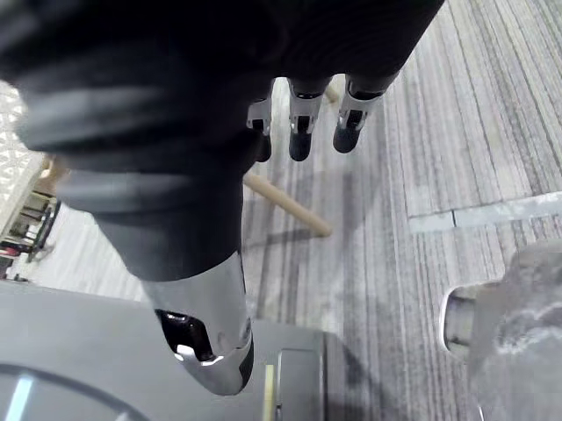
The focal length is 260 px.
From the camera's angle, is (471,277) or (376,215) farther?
(376,215)

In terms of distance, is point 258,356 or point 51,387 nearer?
point 51,387

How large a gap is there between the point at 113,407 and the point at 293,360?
21.9cm

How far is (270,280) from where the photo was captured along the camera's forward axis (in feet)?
1.89

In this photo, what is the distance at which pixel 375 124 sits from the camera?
21.46 inches

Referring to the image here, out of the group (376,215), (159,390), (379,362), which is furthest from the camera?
(376,215)

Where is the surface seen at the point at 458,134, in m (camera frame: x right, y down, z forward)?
(0.294, -0.135, 0.423)

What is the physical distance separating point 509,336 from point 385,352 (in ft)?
1.09

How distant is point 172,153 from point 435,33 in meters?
0.69

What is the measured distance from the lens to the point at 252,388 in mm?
300

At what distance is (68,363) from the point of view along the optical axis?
19.2cm

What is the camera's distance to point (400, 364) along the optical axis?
36.0 centimetres

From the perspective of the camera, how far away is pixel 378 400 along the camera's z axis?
36.1 cm

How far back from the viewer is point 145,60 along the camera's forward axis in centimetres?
3.7

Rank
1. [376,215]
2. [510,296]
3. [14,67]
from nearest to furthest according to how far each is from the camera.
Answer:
[14,67] → [510,296] → [376,215]

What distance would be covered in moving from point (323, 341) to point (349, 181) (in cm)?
30.2

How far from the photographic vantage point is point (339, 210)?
20.65 inches

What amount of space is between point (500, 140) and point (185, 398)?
1.674 feet

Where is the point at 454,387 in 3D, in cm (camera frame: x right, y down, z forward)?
(21.6, 19.9, 31.5)

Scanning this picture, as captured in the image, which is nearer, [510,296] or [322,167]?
[510,296]

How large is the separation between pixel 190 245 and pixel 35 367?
0.22m

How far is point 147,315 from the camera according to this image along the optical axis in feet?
0.78

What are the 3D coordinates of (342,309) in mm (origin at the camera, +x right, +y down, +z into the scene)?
(116, 149, 444)
